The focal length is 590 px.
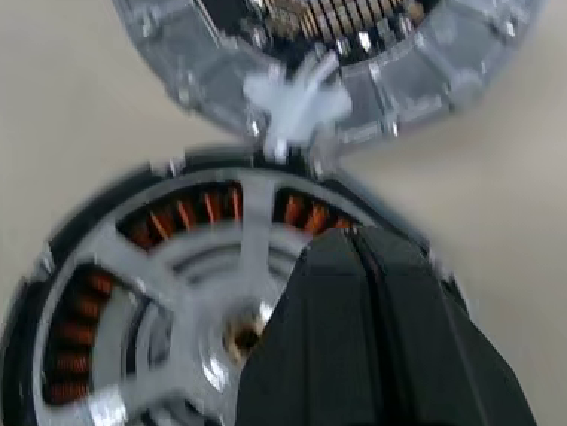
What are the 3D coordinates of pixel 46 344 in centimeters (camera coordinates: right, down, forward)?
(-4.3, 2.4, 10.9)

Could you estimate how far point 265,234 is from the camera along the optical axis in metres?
0.12

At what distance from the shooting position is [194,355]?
0.11 m

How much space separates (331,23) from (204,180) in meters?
0.05

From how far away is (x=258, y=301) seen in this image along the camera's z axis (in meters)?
0.11

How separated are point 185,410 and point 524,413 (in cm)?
6.4

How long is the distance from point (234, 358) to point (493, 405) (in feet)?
0.19

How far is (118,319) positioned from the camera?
4.39 inches

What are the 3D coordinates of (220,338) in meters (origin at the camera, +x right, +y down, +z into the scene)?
(-0.011, 0.024, 0.111)

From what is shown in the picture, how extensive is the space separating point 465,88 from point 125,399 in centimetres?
9.6

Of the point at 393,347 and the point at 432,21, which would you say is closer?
the point at 393,347

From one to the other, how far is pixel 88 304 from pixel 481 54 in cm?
9.8

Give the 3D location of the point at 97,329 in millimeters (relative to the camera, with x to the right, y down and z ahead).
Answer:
(-35, 22, 111)

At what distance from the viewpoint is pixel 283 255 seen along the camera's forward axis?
116 mm

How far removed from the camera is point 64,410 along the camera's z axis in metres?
0.11

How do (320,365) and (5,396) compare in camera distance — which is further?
(5,396)

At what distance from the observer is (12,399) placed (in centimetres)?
10.7

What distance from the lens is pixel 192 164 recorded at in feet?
0.41

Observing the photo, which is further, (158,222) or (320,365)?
(158,222)

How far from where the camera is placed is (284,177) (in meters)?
0.13
